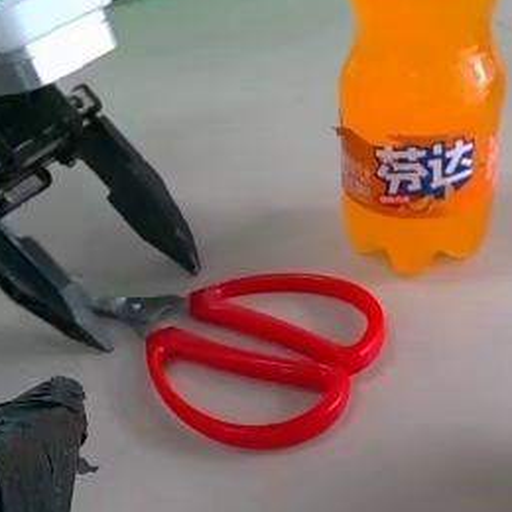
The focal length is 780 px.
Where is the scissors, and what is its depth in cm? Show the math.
Position in the image: (325, 365)
Edges: (150, 377), (380, 347)
Size in pixels = √((380 − 150)² + (377 − 347)²) = 232 px
True size ≈ 8.3 cm
Distance from the camera = focal length × true size / size in pixels = 780 × 8.3 / 232 = 27.9 cm
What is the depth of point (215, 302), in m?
0.302
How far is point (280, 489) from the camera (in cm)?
24.4
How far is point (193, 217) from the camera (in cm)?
35.7
